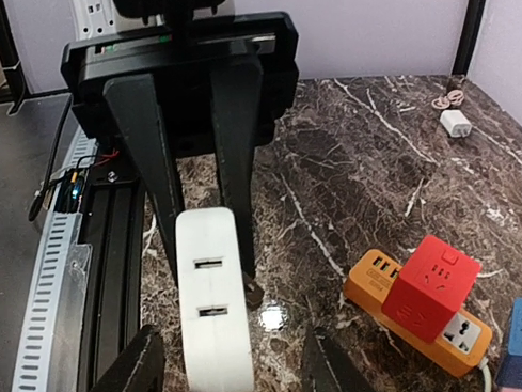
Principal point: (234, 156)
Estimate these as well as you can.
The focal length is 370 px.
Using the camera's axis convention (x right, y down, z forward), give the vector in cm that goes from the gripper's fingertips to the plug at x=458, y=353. (19.9, 12.1, 15.6)
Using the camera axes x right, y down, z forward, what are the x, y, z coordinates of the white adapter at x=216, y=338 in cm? (-0.4, 4.3, 8.1)
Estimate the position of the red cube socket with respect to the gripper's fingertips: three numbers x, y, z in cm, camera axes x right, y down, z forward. (15.3, 4.8, 14.9)
